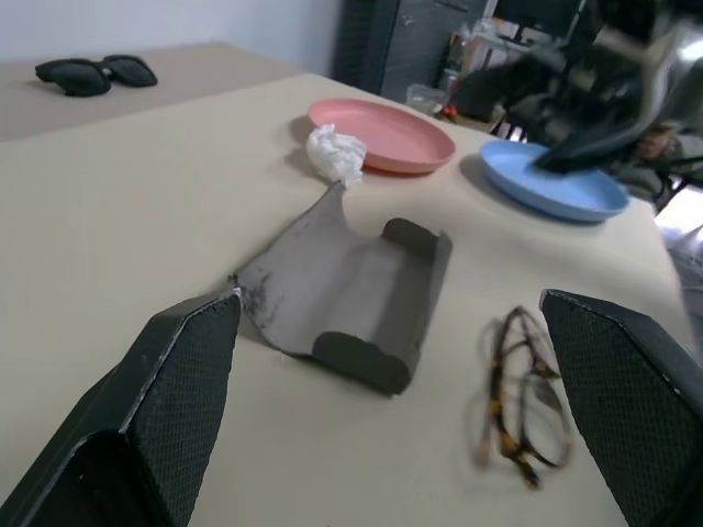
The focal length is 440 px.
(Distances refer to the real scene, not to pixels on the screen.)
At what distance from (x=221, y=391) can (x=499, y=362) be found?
0.229 metres

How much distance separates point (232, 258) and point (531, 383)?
215mm

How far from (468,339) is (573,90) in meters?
0.174

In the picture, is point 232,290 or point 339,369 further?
point 339,369

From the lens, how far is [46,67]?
1.526 feet

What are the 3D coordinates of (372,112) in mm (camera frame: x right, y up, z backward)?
(30, 222, -617)

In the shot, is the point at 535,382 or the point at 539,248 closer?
the point at 535,382

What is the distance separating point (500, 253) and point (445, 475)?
0.242 m

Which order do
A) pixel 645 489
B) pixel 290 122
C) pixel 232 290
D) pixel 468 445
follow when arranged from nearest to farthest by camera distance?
1. pixel 645 489
2. pixel 232 290
3. pixel 468 445
4. pixel 290 122

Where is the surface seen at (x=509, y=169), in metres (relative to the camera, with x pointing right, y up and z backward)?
(0.214, 0.133, -0.586)

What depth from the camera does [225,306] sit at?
0.092 metres

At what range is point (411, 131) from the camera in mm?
609

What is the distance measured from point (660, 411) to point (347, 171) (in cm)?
38.6

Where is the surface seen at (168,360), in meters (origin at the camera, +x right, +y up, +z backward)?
(-0.028, -0.014, -0.066)

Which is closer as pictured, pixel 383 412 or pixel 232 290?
pixel 232 290

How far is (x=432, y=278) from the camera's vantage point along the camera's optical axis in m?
0.304

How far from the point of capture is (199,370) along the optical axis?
0.250ft

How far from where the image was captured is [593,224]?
507 millimetres

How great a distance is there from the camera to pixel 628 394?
7.0 centimetres

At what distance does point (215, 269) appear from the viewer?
0.958 feet

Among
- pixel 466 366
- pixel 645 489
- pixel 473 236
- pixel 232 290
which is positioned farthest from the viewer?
pixel 473 236

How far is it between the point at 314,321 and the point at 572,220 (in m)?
0.379

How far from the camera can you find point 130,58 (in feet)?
1.820
